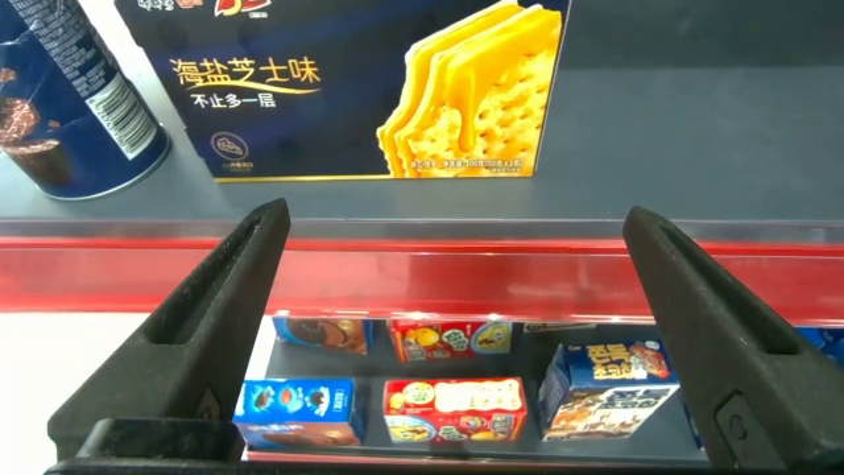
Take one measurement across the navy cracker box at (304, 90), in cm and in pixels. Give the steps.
Real size: about 16.6 cm
Edges: (166, 90), (550, 90)
Apparent size = 550 - 166 = 384 px
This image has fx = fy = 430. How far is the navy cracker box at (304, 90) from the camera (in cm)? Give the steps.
Depth = focal length * real size / apparent size = 430 * 16.6 / 384 = 18.6 cm
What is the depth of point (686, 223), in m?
0.195
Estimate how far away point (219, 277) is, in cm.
9.4
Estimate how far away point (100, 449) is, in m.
0.059
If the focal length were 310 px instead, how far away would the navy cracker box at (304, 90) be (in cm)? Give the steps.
Depth = focal length * real size / apparent size = 310 * 16.6 / 384 = 13.4 cm
